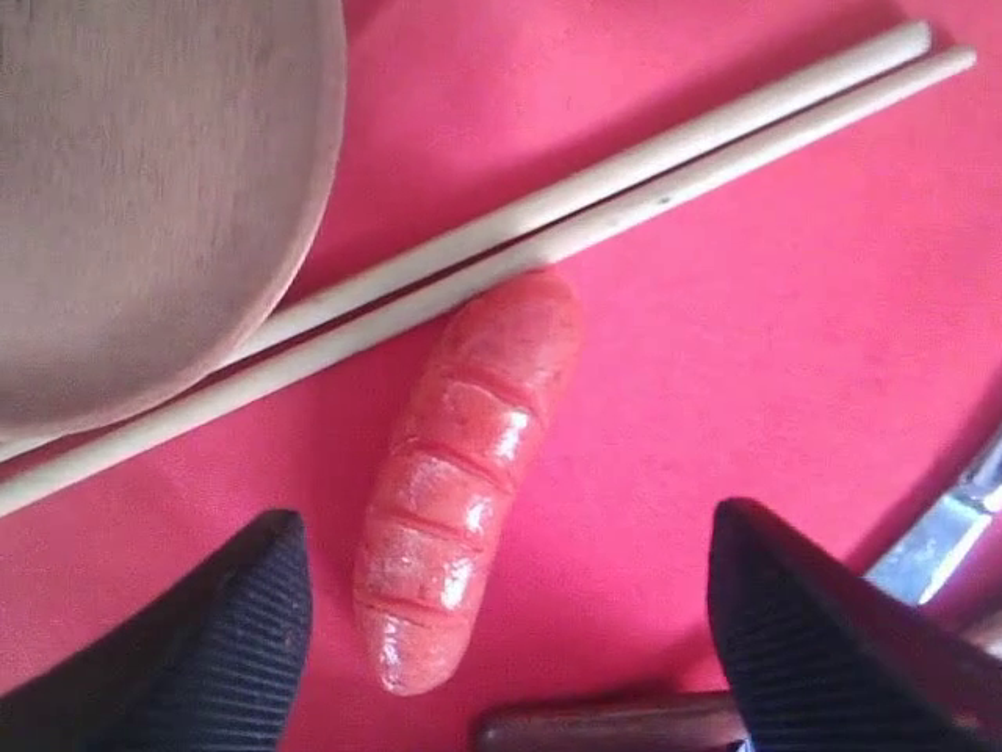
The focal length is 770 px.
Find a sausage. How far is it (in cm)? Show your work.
Pixel: (454, 470)
Edge pixels: (377, 676), (528, 276)
Size in pixels = sqrt((528 - 377)**2 + (676 - 276)**2) = 428 px
Actual size ~ 8.8 cm
Depth = focal length * actual size / size in pixels = 770 * 8.8 / 428 = 15.8 cm
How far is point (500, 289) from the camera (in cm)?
15.4
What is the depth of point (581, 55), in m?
0.153
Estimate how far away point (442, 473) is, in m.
0.149
